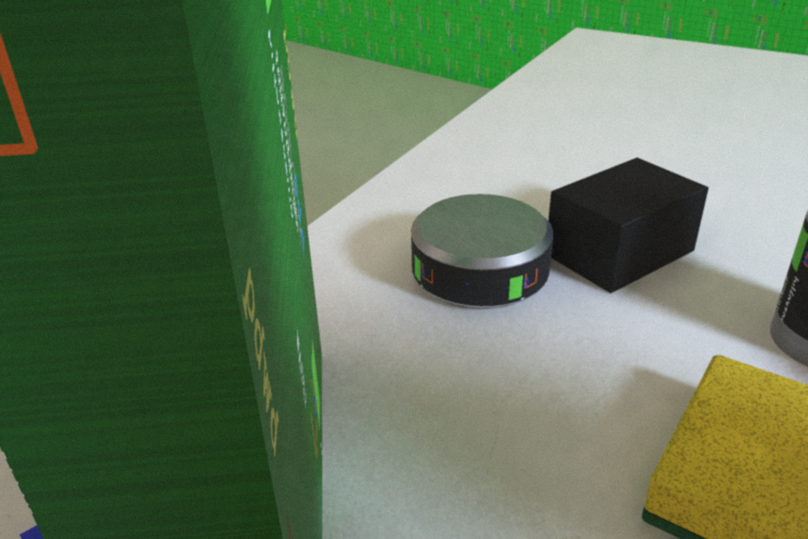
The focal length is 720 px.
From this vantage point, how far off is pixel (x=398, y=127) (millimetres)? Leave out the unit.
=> 3008
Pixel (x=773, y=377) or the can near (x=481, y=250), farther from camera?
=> can near (x=481, y=250)
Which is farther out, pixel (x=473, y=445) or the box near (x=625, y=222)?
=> box near (x=625, y=222)
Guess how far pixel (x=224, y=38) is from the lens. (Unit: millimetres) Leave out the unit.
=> 136
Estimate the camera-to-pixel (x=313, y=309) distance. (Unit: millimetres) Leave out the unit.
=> 345
